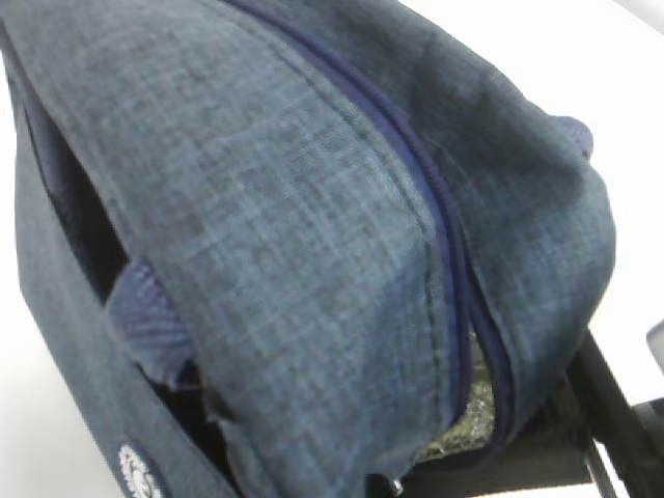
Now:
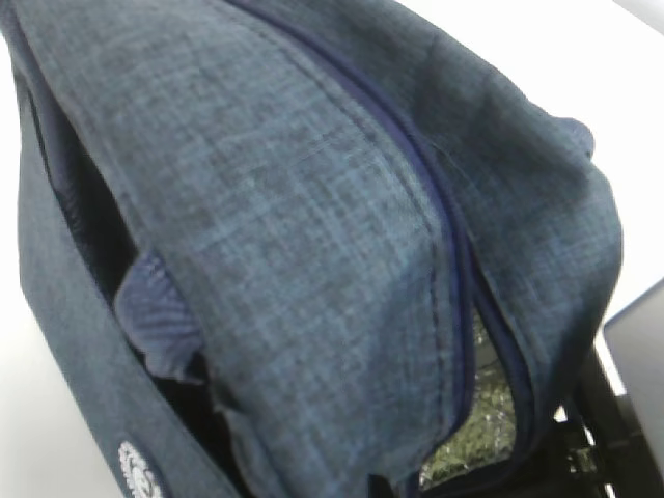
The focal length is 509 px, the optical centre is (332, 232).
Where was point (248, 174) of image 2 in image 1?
[237, 177]
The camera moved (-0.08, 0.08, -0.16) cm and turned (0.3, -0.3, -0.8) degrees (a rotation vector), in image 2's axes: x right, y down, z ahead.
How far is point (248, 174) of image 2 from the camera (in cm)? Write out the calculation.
Match in image 1: (237, 177)
Lens distortion: small
Corrected for the turn = (237, 177) rotated by (-0.3, 0.3, 0.8) degrees = (241, 178)
Shift in x = 241 − 248 = -7 px, too small to triangulate
Estimated depth ≈ 7.1 cm
